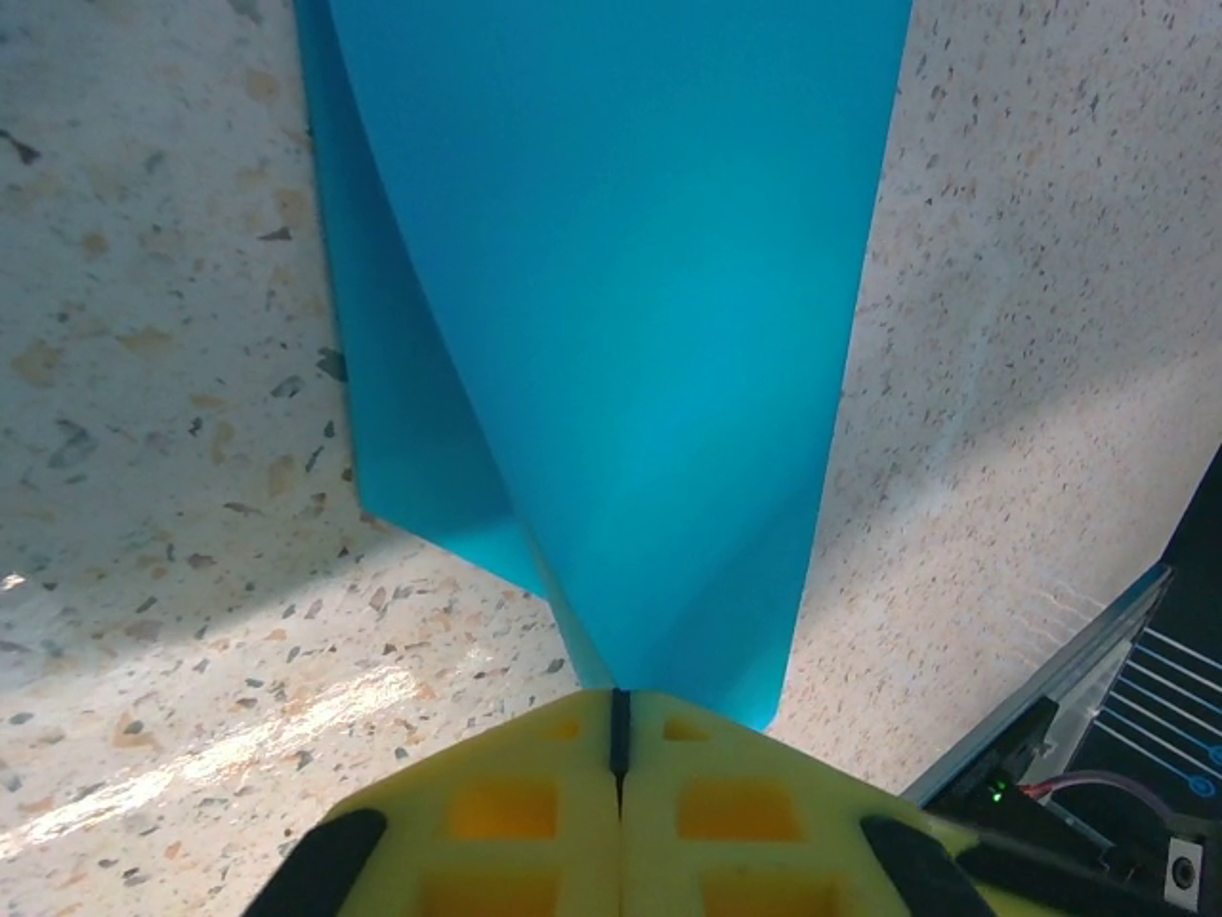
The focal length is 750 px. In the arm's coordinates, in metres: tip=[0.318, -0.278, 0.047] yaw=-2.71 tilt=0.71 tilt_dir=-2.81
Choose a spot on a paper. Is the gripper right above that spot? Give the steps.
Paper: pixel (631, 287)
Going straight down, the gripper lands at: (475, 588)
Gap right in the picture ≈ 0.030 m
Gap up in the picture ≈ 0.043 m
Picture right, in the arm's axes = (cos(yaw), sin(yaw)) = (cos(-2.71), sin(-2.71)) = (-0.908, -0.418)
Picture up, in the arm's axes = (-sin(yaw), cos(yaw)) = (0.418, -0.908)
Move = gap right × picture right + gap up × picture up = 0.030 × (-0.908, -0.418) + 0.043 × (0.418, -0.908) = (-0.009, -0.052) m
New position = tip + move = (0.318, -0.278) + (-0.009, -0.052) = (0.309, -0.330) m
Distance to move = √((-0.009)² + (-0.052)²) = 0.053 m
Lined up (within 0.02 m)? 0.053 ≥ 0.02, so no
